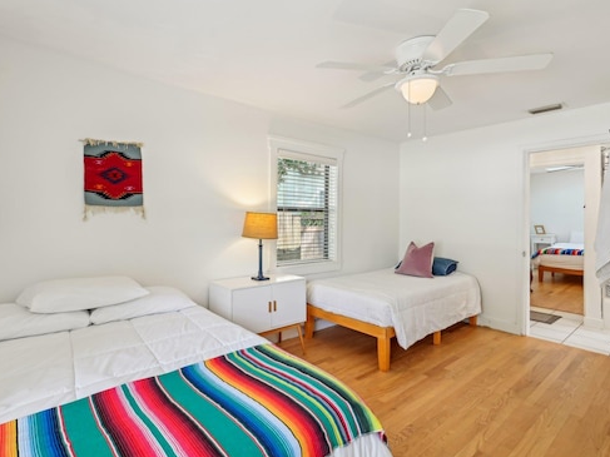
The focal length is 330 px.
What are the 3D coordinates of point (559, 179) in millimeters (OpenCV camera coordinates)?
(5749, -1126, 8243)

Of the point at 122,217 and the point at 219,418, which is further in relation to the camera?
the point at 122,217

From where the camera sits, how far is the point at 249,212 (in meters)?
3.21

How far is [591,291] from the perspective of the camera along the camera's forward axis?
434 centimetres

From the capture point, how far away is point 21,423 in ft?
3.28

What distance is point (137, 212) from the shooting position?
255 centimetres

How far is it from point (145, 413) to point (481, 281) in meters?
4.16

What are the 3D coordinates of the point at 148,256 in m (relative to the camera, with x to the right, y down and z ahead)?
(-1.28, 0.22, 2.62)

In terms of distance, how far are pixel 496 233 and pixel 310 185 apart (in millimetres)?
2252

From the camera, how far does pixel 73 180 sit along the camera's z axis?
224 centimetres

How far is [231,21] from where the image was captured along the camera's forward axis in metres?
1.88

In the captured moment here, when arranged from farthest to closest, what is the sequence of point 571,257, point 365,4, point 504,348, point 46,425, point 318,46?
1. point 571,257
2. point 504,348
3. point 318,46
4. point 365,4
5. point 46,425

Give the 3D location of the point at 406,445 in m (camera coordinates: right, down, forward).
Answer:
(0.58, 1.27, 2.04)

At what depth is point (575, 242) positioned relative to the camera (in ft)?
25.7

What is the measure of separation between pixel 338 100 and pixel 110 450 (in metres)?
3.01

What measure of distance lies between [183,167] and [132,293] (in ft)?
3.96

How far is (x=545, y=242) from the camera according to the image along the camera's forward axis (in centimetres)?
813

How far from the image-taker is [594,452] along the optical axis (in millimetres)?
2064

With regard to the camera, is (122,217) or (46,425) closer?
(46,425)

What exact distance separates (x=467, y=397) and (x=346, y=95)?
2.61 meters

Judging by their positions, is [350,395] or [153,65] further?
[153,65]

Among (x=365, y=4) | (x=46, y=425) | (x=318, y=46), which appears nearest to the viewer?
(x=46, y=425)

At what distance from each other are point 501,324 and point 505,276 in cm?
57
